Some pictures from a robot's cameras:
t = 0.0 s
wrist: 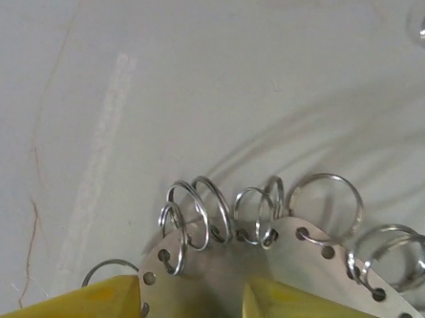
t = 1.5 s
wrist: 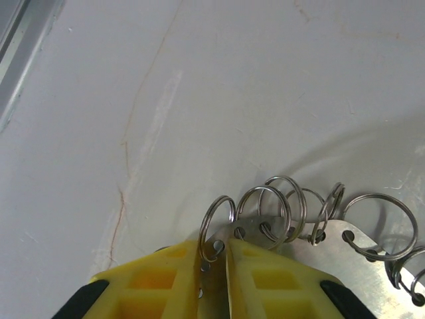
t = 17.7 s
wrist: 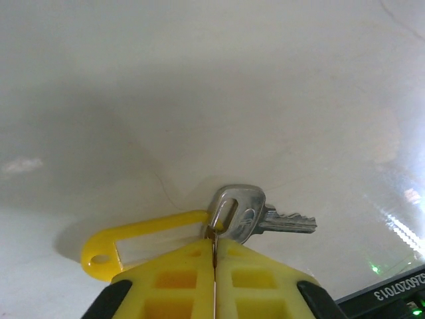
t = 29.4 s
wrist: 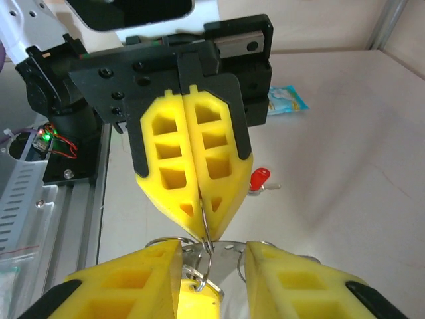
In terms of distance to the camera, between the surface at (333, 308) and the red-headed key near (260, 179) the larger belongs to the red-headed key near (260, 179).
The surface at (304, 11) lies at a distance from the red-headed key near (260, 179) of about 53 centimetres.
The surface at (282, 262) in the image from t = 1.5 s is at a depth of 7 centimetres.
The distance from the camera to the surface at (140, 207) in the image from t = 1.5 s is 10 centimetres.
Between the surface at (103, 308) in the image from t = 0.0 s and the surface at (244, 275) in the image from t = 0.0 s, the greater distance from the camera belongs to the surface at (244, 275) in the image from t = 0.0 s.
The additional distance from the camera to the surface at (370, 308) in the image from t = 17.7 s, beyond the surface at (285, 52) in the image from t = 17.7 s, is 10 centimetres.
